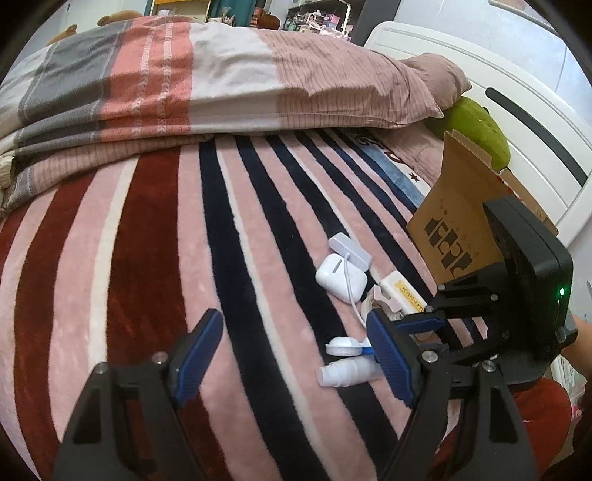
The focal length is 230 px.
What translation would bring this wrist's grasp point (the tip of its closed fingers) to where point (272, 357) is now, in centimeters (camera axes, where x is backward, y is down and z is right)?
(-3.5, 5.0, -1.7)

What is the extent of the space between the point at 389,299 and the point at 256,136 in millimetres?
390

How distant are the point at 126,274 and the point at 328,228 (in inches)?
9.27

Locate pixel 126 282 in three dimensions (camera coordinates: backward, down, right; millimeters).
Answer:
(-165, 30, -154)

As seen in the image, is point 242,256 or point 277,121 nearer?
point 242,256

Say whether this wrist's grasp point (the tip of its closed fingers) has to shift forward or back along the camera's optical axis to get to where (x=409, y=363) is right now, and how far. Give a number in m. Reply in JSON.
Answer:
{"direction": "back", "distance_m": 0.061}

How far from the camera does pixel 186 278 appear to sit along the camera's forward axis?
188 millimetres

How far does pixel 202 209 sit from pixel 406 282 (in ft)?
0.824

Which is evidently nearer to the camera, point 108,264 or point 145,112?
point 108,264

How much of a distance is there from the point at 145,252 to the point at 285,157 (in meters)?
0.289

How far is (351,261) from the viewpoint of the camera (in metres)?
0.244

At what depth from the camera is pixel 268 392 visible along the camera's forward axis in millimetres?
146

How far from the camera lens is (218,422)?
12.0cm

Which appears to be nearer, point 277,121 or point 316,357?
point 316,357

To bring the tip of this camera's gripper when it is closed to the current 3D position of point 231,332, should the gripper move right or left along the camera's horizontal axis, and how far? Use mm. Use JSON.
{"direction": "left", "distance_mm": 51}

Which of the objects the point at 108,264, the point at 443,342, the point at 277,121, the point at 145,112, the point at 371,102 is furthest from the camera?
the point at 371,102

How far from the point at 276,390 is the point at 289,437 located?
4.1 centimetres

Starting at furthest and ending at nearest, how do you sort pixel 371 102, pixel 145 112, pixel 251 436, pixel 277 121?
1. pixel 371 102
2. pixel 277 121
3. pixel 145 112
4. pixel 251 436

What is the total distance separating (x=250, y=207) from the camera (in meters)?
0.273

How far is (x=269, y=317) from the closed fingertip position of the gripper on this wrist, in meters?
0.066

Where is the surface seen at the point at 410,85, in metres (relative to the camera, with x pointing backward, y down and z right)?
(-0.402, -0.414, 0.292)

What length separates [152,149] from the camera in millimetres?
300

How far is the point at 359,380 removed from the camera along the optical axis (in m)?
0.156

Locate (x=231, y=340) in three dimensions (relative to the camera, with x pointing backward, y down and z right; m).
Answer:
(-0.165, 0.072, -0.050)

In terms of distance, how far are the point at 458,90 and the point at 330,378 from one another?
32.92 inches

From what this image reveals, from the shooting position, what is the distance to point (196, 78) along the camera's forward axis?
0.282 m

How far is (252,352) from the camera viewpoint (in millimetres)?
164
